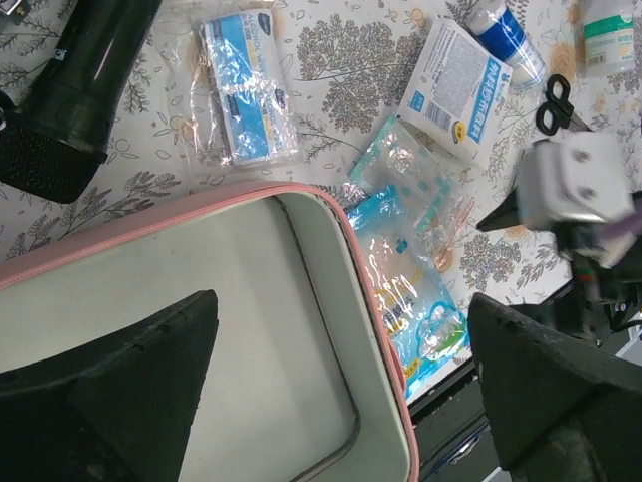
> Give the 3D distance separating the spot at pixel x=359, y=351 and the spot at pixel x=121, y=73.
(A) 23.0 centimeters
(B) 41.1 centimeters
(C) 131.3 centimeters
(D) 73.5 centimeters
(A)
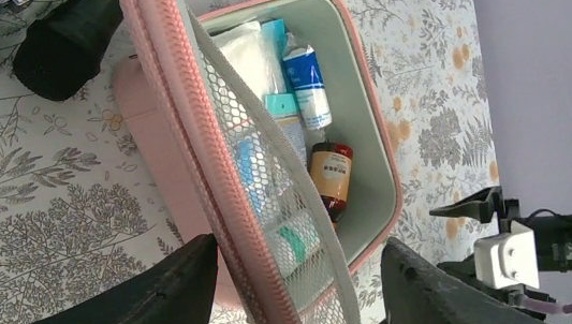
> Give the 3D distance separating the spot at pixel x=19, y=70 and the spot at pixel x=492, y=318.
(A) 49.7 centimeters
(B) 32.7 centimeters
(B)
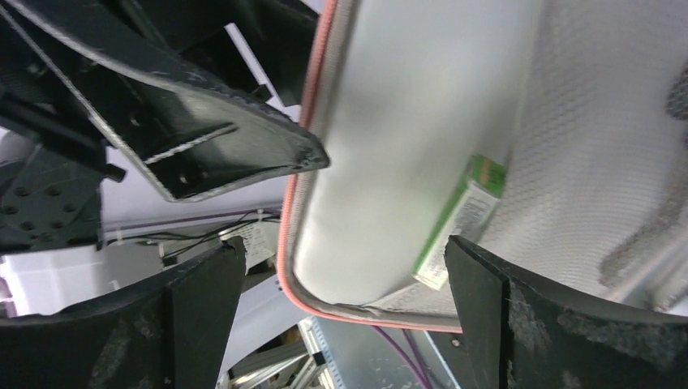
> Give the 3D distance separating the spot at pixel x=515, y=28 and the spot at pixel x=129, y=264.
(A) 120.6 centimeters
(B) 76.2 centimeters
(B)
